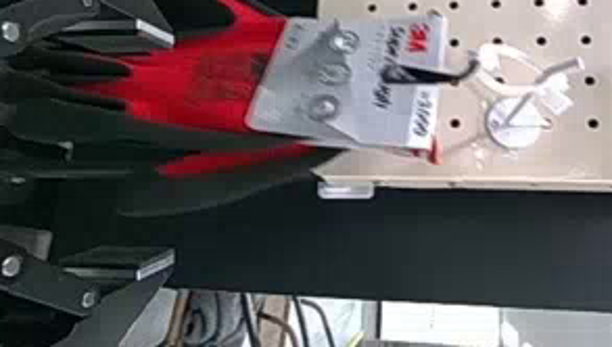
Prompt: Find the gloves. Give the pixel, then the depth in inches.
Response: (195, 84), 9.4 inches

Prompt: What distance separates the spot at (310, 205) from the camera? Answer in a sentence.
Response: The range from the camera to the spot at (310, 205) is 14.7 inches.

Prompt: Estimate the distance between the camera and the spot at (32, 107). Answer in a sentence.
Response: The distance from the camera to the spot at (32, 107) is 9.1 inches.

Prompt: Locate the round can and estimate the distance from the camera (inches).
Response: I can't tell, because I don't see any round can.

